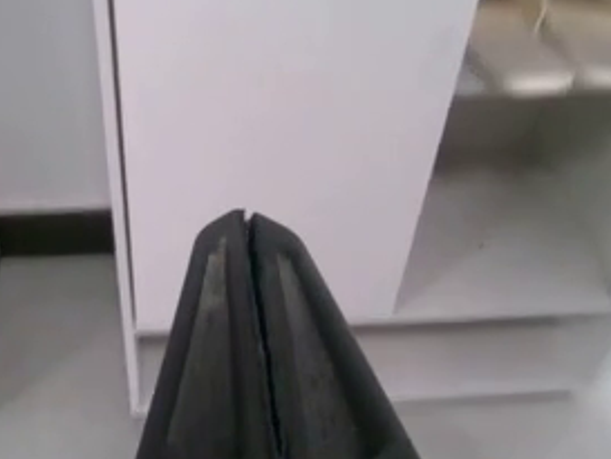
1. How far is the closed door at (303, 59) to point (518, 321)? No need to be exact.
roughly 419 mm
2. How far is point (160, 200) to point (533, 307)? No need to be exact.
roughly 385 mm
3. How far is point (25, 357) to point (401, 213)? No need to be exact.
roughly 440 mm
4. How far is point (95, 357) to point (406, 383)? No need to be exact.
roughly 335 mm
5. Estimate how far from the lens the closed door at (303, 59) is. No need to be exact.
Close to 516 mm.
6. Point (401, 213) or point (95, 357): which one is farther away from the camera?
Point (95, 357), by depth.
